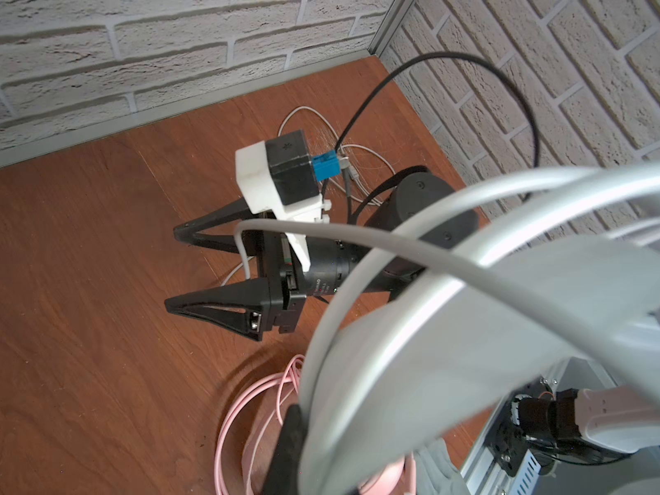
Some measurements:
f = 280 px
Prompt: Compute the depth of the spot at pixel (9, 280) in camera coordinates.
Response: 29 centimeters

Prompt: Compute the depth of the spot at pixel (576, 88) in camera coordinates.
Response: 53 centimeters

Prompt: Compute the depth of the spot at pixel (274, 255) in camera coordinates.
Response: 22 centimeters

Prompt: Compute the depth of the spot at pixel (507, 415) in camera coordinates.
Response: 53 centimeters

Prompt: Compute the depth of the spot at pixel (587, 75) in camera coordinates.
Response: 52 centimeters

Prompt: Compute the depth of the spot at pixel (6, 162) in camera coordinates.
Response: 33 centimeters

